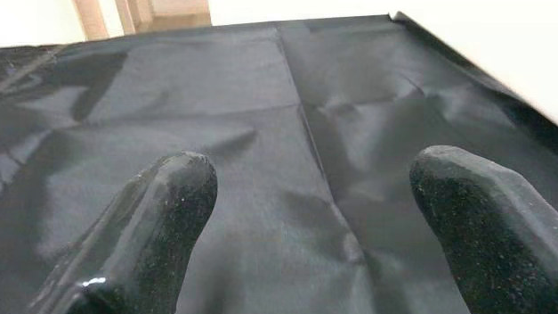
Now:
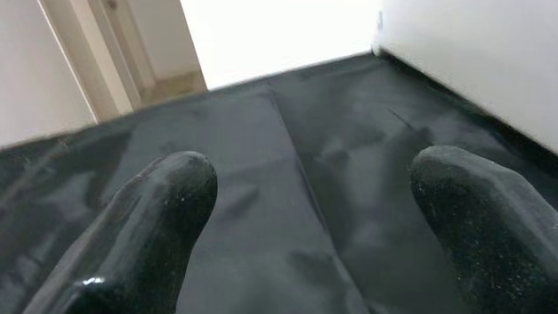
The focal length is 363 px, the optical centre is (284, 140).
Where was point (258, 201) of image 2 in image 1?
[257, 139]
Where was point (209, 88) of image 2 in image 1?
[213, 25]
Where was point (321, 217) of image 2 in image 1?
[321, 163]
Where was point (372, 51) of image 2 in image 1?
[388, 14]
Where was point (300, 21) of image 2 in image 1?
out of view
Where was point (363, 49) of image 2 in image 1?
[379, 11]
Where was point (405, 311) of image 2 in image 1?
[398, 263]
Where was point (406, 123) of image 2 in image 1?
[416, 87]
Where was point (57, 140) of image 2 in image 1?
[45, 50]
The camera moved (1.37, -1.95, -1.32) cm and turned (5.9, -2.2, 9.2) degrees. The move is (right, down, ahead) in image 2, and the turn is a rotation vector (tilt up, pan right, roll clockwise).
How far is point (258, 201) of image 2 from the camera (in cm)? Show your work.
Same point in image 1: (257, 139)
Lens distortion: small
With the camera's turn undone = (257, 139) rotated by (-5.9, 2.2, -9.2) degrees = (274, 180)
Parallax in y = 180 − 201 = -21 px
Pixels from centre = 180 − 140 = 40 px
Depth = (focal length × move down − pixels from centre × move ahead) / parallax = (363 × (-1.95) − 40 × (-1.32)) / (-21) = (-707.85 − (-52.8)) / (-21) = -655.05 / (-21) = 31.2 cm
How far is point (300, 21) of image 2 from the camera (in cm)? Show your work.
Same point in image 1: out of view, so can't triangulate
Depth by eye ≈ 61.8 cm
